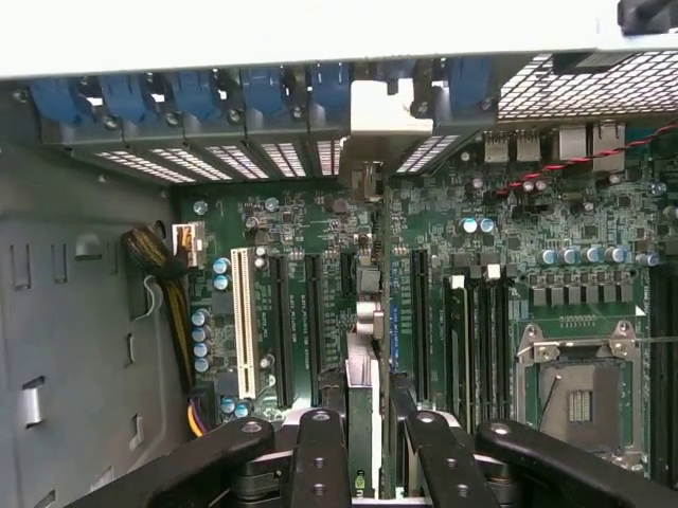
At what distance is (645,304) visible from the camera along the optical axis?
0.818 ft

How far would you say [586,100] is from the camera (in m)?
0.180

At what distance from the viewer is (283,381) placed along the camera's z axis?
0.244 metres

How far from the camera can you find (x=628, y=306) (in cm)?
24.9

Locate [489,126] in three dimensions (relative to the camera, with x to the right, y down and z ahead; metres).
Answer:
(0.052, -0.046, 0.142)

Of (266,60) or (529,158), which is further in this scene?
(529,158)

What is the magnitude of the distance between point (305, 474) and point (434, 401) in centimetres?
18.8

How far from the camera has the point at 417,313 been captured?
0.245m

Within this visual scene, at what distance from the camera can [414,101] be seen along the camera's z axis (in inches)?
5.38

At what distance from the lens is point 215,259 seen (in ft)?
0.805

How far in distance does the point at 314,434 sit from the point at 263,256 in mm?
155

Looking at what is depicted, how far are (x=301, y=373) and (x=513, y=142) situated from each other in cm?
18.0

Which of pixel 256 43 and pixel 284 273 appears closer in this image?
pixel 256 43

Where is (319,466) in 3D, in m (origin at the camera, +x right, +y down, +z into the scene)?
(-0.004, 0.041, 0.082)

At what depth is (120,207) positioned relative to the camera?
0.187 meters

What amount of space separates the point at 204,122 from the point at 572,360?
24.0 centimetres

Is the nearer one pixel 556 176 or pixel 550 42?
pixel 550 42

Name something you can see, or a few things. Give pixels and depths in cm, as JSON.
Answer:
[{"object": "green motherboard", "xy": [507, 232], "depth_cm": 24.6}]
